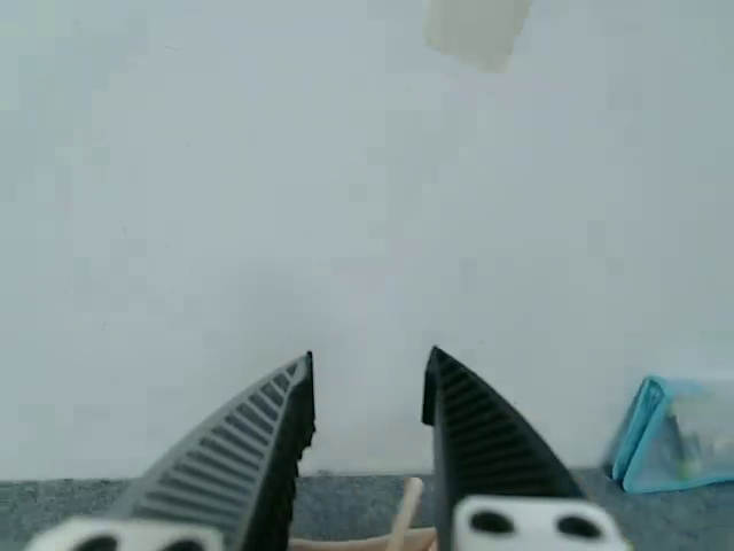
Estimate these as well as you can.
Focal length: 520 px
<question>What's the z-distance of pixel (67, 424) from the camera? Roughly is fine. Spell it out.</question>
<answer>Thirty-eight centimetres</answer>
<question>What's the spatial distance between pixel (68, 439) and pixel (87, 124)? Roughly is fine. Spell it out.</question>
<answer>Twenty-three centimetres</answer>
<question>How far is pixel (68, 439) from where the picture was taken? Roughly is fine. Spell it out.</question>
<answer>Thirty-eight centimetres</answer>
